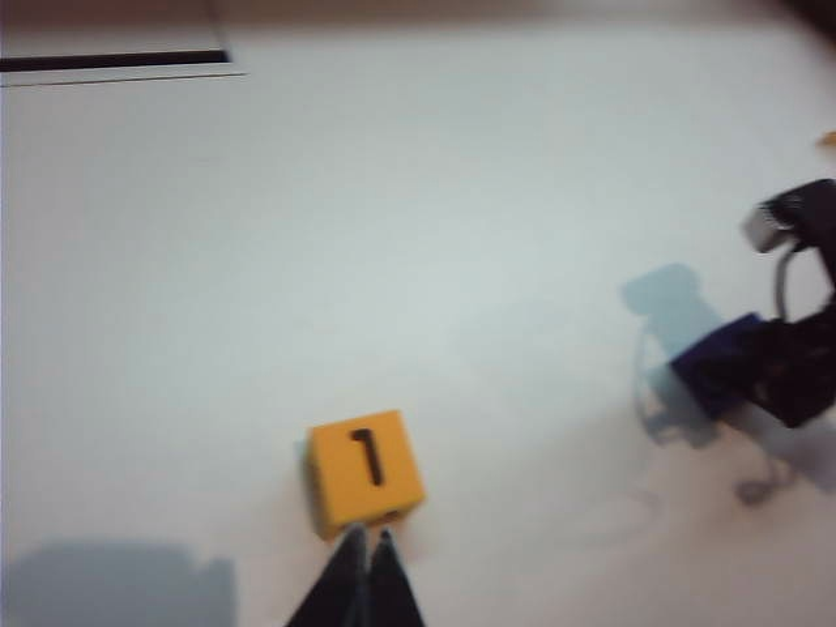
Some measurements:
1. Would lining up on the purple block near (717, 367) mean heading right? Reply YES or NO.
YES.
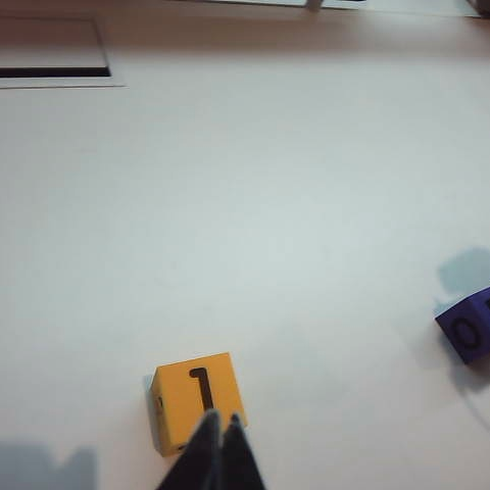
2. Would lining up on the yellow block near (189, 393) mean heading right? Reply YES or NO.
NO.
